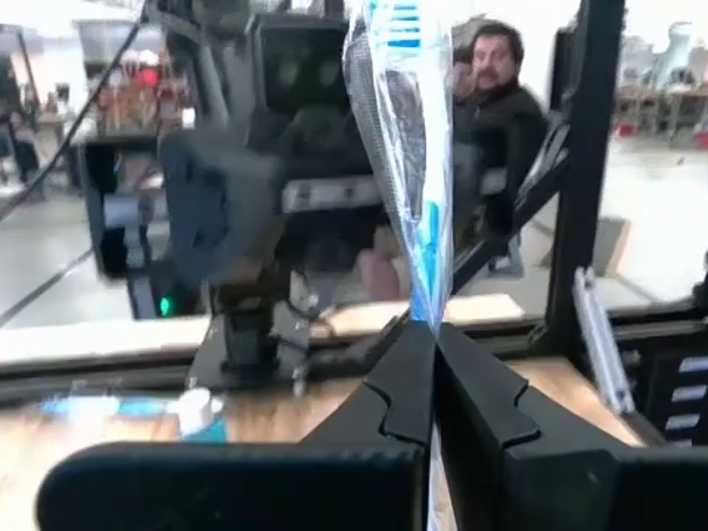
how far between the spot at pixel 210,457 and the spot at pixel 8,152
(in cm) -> 562.0 cm
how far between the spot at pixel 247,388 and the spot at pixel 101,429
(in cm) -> 14.0 cm
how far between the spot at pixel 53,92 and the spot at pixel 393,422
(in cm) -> 553.6 cm
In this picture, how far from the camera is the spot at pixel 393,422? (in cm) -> I'd say 6.3 cm.
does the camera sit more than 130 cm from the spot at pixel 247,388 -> No.
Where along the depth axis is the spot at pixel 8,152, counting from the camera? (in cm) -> I'd say 457.6 cm.
